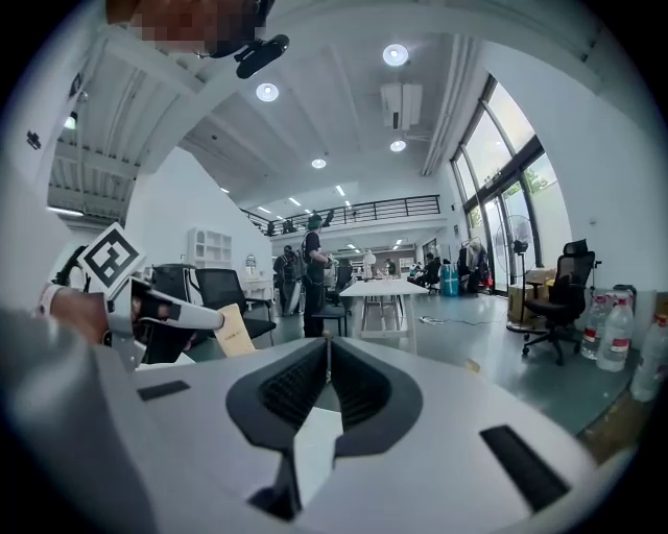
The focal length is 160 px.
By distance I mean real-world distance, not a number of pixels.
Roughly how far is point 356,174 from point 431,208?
3232 millimetres

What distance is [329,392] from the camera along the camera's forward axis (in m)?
0.935

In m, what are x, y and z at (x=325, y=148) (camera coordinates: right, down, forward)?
(-0.301, -4.418, 5.332)

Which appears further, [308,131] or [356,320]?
[308,131]

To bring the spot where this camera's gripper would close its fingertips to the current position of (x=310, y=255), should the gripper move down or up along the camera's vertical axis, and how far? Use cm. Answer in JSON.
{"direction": "up", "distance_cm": 13.7}

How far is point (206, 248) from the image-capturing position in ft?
8.968

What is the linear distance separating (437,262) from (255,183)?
336.49 inches

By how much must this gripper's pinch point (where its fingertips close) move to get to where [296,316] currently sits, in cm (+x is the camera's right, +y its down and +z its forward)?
(-72.0, 104.4, 293.9)

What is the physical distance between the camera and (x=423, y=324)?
2.060 m

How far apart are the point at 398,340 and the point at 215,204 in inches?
173.66

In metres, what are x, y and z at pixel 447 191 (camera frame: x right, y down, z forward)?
(3.814, -2.373, 4.320)

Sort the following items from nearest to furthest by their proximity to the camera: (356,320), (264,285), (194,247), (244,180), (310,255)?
1. (356,320)
2. (310,255)
3. (194,247)
4. (264,285)
5. (244,180)

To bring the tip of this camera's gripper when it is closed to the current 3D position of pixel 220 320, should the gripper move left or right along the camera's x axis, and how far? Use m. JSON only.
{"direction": "left", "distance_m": 0.149}

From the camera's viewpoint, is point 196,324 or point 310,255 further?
point 310,255

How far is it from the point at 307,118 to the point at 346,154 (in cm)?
208.5

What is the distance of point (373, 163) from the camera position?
18.261 ft

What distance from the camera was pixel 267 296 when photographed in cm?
452.7

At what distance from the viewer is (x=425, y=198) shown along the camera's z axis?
17.167 feet

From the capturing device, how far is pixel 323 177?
6224 mm

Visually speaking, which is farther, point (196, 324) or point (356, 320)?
point (356, 320)

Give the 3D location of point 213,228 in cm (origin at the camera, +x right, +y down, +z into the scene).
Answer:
(-267.1, -74.9, 299.4)

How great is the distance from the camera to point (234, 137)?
4.032 metres

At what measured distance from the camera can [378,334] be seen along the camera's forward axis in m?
1.023

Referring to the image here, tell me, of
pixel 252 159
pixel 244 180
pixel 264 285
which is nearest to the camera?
pixel 264 285

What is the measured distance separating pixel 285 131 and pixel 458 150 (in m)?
5.742

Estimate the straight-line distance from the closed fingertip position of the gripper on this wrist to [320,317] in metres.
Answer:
1.598

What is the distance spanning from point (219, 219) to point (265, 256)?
1920mm
